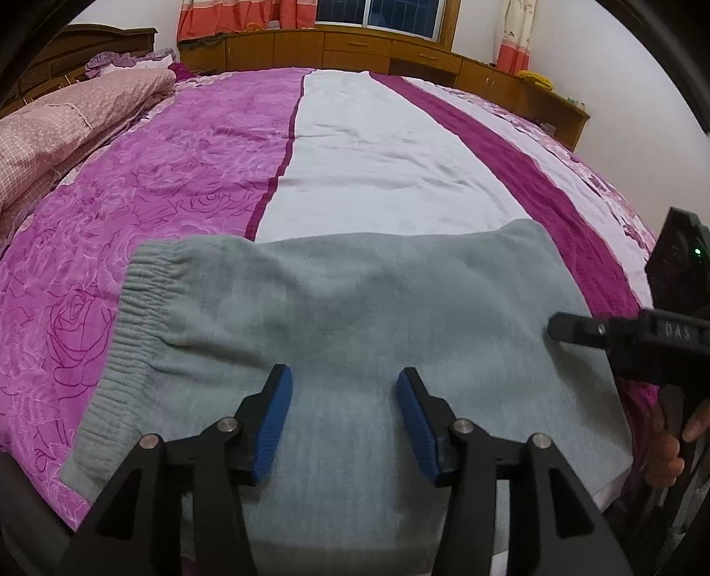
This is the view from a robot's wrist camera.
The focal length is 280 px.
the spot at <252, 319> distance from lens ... 4.6 inches
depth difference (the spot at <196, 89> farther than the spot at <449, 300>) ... 17.6 inches
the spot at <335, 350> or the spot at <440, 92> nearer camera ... the spot at <335, 350>
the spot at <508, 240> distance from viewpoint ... 7.3 inches
